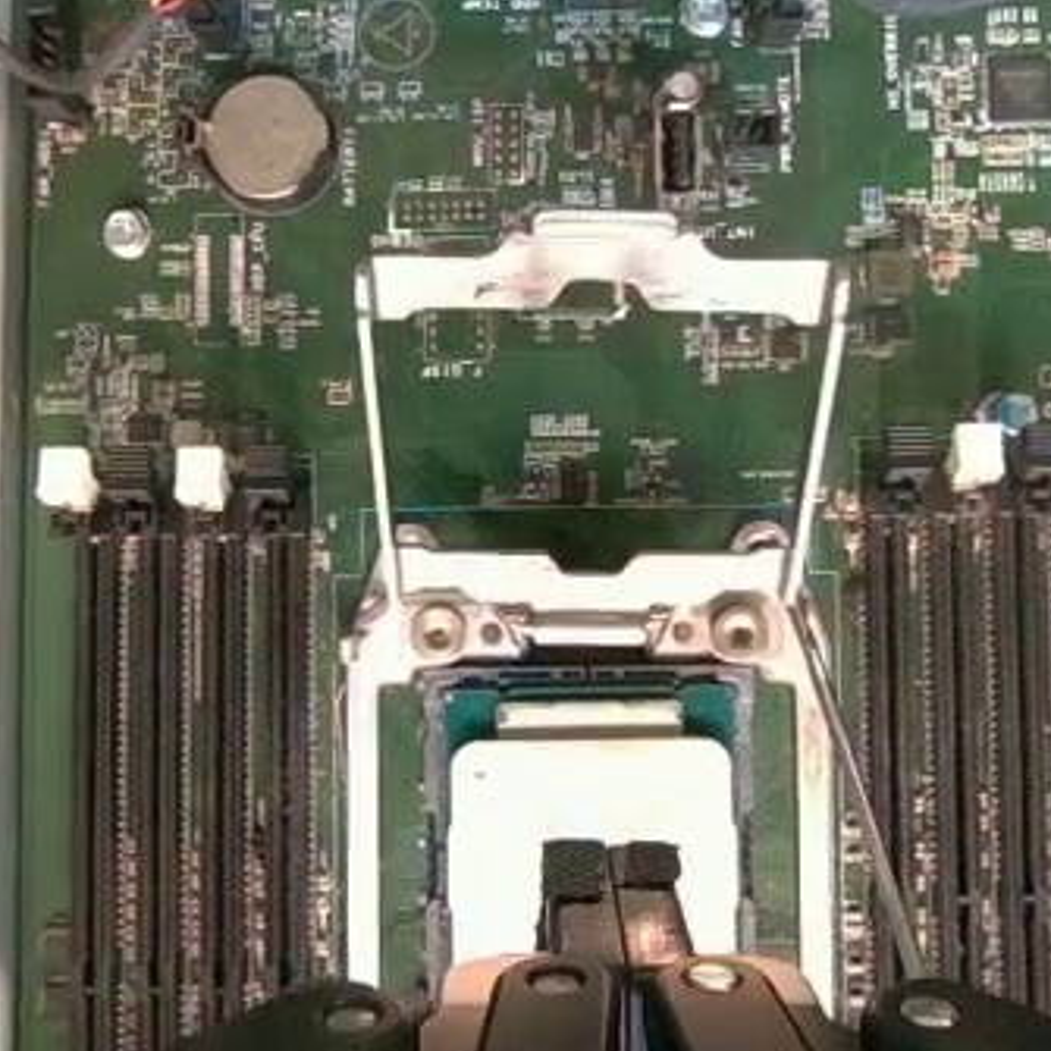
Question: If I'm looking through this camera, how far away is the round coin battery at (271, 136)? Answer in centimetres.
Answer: 19.8 centimetres

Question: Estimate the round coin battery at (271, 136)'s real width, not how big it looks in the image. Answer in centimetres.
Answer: 2.1 centimetres

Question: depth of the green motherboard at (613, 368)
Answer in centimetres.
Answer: 20.1 centimetres

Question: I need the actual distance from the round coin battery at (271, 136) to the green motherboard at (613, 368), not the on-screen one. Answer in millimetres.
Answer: 66 millimetres

